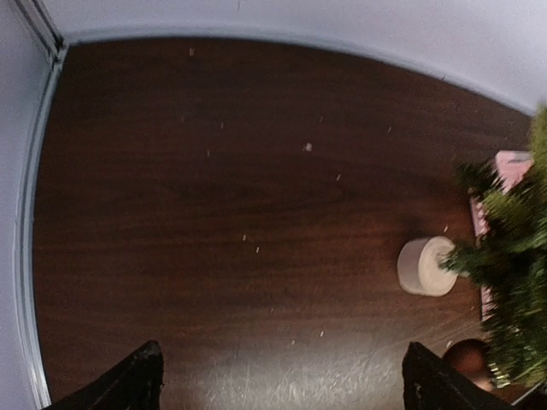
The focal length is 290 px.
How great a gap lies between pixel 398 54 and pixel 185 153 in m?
0.41

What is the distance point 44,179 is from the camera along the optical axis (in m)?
0.28

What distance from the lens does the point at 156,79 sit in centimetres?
33.1

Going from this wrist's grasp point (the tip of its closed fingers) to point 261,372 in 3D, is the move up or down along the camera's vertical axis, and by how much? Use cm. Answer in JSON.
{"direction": "down", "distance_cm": 13.9}

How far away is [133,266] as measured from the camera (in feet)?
0.97

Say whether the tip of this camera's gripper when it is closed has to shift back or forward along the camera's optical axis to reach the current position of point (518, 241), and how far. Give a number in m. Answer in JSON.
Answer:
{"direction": "forward", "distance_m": 0.045}

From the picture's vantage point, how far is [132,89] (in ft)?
1.06

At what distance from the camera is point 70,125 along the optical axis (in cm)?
29.5

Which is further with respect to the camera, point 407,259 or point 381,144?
point 381,144

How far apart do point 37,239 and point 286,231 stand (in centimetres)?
31.8

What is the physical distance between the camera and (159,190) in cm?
31.4

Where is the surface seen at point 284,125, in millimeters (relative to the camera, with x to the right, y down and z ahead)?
(4, -113, 362)

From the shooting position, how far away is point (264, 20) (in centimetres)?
37.1

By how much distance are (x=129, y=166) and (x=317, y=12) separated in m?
0.34

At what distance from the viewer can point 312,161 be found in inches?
14.32

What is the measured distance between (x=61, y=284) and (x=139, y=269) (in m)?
0.11

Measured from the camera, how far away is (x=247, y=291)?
12.64 inches

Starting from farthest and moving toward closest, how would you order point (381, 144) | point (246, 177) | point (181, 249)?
1. point (381, 144)
2. point (246, 177)
3. point (181, 249)

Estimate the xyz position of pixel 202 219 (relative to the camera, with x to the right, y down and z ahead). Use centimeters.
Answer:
(-9.0, 0.8, 32.1)

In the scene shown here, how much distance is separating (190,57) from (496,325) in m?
0.44

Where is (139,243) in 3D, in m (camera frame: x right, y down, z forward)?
(-0.161, 0.035, 0.300)

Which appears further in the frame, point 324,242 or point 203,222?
point 324,242

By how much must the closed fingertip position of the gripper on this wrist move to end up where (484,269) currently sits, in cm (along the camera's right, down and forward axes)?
(14.3, -1.3, 7.4)

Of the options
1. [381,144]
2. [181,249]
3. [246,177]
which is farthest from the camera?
[381,144]

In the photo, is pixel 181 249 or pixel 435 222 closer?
pixel 181 249

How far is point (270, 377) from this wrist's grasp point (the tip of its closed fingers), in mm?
264

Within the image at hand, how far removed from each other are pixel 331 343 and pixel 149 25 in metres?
0.52
